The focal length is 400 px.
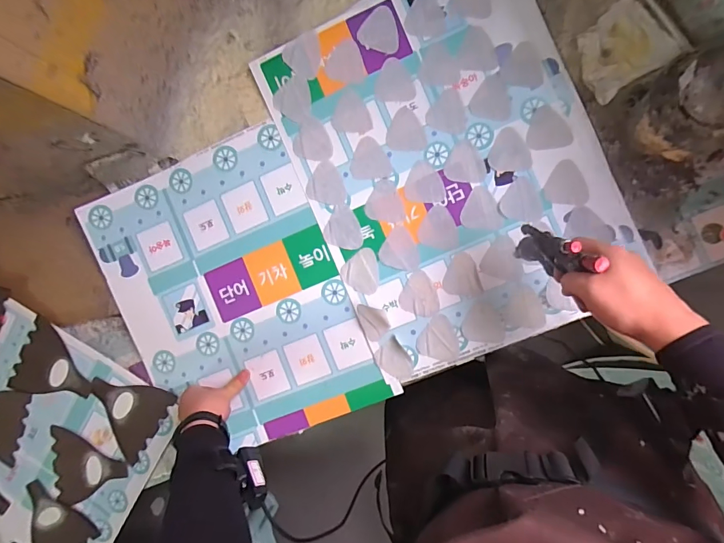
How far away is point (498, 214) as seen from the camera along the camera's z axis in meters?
0.57

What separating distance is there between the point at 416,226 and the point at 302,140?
215 millimetres

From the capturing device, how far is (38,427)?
72.5cm

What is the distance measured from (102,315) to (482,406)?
0.67 meters

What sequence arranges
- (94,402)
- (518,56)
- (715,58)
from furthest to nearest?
1. (94,402)
2. (518,56)
3. (715,58)

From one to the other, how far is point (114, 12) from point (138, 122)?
136 mm

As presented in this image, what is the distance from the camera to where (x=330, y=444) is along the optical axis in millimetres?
1730

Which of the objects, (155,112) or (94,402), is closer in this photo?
(155,112)

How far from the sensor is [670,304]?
350 millimetres

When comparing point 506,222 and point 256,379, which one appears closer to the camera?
point 506,222

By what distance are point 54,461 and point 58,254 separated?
374 millimetres

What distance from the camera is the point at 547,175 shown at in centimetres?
55.3

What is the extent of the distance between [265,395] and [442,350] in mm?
291

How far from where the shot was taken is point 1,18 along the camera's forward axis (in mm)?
379

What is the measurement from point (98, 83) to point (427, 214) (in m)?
0.44

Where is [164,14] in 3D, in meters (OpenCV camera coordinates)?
(-0.249, -0.325, 0.505)

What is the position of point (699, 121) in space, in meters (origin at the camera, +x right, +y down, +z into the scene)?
(0.360, -0.160, 0.427)

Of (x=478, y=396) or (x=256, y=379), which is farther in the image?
(x=256, y=379)

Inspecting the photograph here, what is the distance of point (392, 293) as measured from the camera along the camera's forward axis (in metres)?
0.59

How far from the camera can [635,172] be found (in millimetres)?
536

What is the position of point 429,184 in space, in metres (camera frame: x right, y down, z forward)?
(0.097, -0.126, 0.579)

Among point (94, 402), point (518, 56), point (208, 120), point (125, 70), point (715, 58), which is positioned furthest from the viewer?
point (94, 402)

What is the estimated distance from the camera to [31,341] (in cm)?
71.7
